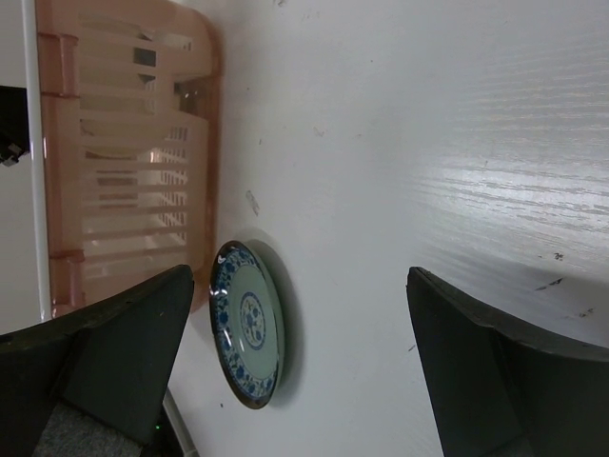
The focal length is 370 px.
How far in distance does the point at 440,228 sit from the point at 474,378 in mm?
100

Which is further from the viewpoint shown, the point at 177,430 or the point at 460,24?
the point at 177,430

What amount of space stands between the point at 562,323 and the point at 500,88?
9.4cm

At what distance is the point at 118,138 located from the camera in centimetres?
33.6

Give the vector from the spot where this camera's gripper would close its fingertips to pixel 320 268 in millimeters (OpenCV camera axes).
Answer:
(11, 11, 112)

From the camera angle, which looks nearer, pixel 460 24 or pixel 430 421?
pixel 460 24

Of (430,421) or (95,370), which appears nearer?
(95,370)

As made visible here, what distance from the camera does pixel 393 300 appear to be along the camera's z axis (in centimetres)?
20.4

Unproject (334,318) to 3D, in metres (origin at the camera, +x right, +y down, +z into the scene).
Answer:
(0.014, 0.062, 0.249)

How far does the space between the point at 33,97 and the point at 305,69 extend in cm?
21.2

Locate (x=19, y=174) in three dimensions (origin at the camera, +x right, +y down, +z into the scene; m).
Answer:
(-0.553, -0.096, 0.696)

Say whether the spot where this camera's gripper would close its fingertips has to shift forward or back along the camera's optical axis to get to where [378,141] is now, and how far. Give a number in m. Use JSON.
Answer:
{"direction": "forward", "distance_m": 0.061}

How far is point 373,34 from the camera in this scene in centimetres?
20.9

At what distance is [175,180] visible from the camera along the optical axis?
1.250 feet

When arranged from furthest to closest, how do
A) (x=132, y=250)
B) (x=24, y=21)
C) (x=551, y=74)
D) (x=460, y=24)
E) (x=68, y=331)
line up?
(x=132, y=250), (x=24, y=21), (x=460, y=24), (x=551, y=74), (x=68, y=331)

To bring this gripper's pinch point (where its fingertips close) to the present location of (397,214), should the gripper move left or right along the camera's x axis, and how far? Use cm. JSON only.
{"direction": "right", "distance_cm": 5.1}

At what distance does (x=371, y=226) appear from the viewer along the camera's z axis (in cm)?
21.7

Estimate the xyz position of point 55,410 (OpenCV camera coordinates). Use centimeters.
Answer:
(-4.9, 3.6, 7.1)

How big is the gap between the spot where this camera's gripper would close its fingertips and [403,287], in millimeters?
74

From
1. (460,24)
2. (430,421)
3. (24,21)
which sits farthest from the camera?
(24,21)

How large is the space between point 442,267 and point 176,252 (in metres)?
0.305

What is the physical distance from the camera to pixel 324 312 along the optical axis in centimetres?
25.9

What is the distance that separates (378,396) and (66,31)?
34.5 cm

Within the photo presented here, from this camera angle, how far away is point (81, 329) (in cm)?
8.1

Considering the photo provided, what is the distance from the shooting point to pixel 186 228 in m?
0.400

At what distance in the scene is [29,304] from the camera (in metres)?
0.751

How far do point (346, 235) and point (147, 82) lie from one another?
245mm
